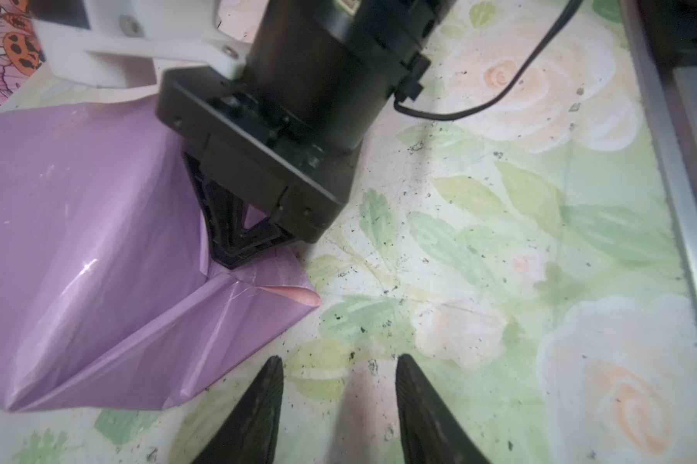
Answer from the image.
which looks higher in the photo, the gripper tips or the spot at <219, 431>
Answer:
In the photo, the gripper tips appear higher than the spot at <219, 431>.
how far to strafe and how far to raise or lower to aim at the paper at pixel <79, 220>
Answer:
The alignment correction needed for the paper at pixel <79, 220> in the gripper's own frame is 4.2 in to the left and 1.6 in up.
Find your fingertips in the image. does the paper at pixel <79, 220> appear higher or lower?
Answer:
In the image, the paper at pixel <79, 220> appears higher than the fingertips.
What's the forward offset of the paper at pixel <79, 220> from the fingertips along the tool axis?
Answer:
Moving straight along its axis, the tool tip reaches the level of the paper at pixel <79, 220> after 1.5 in.
